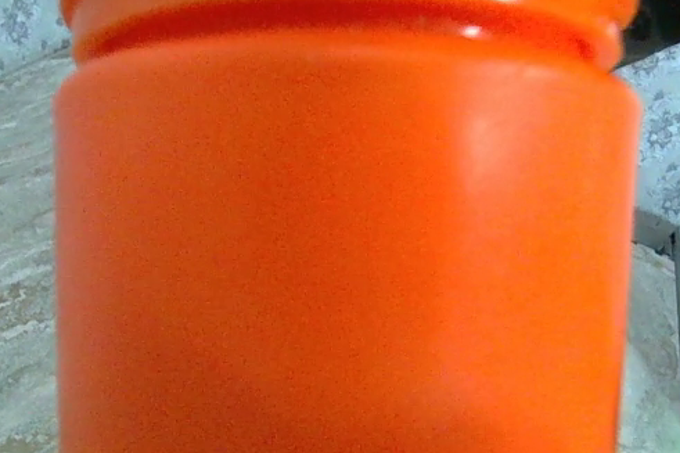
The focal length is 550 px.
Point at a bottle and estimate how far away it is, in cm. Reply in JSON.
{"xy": [344, 276], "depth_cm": 4.5}
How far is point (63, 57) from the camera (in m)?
0.60
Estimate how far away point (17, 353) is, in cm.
35.2
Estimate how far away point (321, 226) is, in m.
0.04
